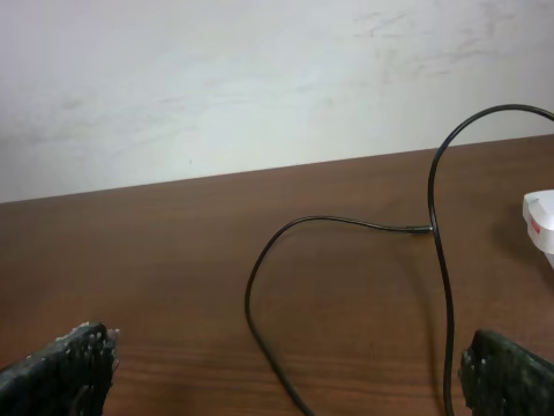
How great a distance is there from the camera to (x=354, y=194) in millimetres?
513

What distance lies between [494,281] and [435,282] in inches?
1.94

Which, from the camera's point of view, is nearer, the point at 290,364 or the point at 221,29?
the point at 290,364

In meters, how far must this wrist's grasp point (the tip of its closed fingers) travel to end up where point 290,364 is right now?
0.223

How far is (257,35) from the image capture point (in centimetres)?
55.2

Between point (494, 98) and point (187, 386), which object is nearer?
point (187, 386)

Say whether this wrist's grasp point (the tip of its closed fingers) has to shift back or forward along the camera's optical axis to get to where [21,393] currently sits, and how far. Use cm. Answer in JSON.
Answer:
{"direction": "back", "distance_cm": 2.8}

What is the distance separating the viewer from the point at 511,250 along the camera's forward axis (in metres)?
0.348

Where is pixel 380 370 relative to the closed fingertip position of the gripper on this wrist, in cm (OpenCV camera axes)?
(7.3, 8.5, 17.9)

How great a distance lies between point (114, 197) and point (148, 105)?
189 millimetres

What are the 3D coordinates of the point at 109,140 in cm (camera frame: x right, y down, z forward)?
(-31.0, -12.5, 70.3)

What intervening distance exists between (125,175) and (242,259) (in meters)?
0.408

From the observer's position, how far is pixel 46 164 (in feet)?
2.507

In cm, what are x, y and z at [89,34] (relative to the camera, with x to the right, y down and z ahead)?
(-29.9, -27.8, 60.6)

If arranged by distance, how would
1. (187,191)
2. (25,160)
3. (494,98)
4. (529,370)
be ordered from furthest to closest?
(25,160)
(187,191)
(494,98)
(529,370)

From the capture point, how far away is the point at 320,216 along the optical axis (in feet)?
1.586

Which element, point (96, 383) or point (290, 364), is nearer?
point (96, 383)

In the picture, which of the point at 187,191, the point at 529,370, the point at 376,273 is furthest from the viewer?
the point at 187,191

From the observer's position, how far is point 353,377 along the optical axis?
0.274m

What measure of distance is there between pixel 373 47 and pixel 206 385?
475mm

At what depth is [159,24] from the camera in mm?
575

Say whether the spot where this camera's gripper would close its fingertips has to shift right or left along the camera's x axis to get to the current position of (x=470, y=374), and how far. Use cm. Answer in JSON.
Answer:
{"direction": "right", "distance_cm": 4.5}

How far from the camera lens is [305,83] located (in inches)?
22.58

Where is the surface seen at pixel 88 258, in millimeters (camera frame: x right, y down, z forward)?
(-263, 70, 532)

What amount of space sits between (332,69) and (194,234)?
1.029 ft

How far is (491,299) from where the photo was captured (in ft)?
0.998

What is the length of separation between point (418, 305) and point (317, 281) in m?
0.100
